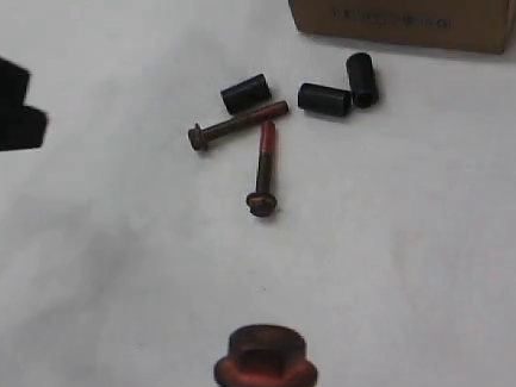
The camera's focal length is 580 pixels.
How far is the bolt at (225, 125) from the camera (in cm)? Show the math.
Physical size ≈ 6.6 cm
Endpoints: (191, 141), (281, 101)
Size in pixels = √((281 − 191)² + (141 − 101)²) = 98 px
Distance from the camera = focal length × physical size / size in pixels = 580 × 6.6 / 98 = 39.1 cm
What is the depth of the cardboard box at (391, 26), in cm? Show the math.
Physical size ≈ 13.8 cm
Endpoints: (297, 26), (511, 26)
Size in pixels = 511 − 297 = 214 px
Distance from the camera = focal length × physical size / size in pixels = 580 × 13.8 / 214 = 37.4 cm
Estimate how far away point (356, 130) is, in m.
0.364
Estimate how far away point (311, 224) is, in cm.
35.0
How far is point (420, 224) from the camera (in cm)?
33.2
